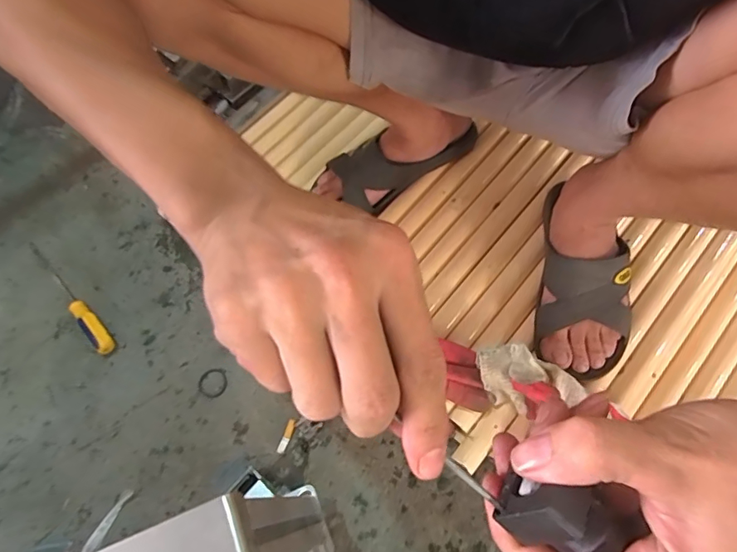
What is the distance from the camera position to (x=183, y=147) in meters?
0.213

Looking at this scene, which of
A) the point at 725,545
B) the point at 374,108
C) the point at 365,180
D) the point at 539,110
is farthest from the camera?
the point at 365,180

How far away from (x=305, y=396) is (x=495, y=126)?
23.34 inches

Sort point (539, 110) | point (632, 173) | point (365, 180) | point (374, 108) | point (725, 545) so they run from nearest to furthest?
point (725, 545) → point (632, 173) → point (539, 110) → point (374, 108) → point (365, 180)

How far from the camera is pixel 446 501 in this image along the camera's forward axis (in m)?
0.526

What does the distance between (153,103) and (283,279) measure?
0.388 feet

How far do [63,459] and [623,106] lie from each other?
671mm

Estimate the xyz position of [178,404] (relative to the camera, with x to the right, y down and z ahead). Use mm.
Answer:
(-232, 157, 586)

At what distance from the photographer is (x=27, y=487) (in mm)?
556

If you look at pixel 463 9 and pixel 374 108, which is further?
pixel 374 108

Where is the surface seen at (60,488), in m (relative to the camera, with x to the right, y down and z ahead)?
(-0.357, 0.246, 0.553)

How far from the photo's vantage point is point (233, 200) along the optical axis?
206 millimetres

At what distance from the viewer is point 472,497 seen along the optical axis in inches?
20.70

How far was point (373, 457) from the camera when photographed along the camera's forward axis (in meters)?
0.547

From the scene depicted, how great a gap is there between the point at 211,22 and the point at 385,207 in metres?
0.346

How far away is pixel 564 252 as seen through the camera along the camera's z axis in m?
0.516

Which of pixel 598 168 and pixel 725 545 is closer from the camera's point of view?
pixel 725 545

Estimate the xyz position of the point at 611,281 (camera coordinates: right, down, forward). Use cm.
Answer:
(25.9, 0.6, 51.1)

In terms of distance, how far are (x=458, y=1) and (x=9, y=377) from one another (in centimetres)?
67.1

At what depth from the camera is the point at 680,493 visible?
0.554 ft

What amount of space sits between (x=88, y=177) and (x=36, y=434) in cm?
38.7

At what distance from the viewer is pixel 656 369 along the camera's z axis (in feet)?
1.771
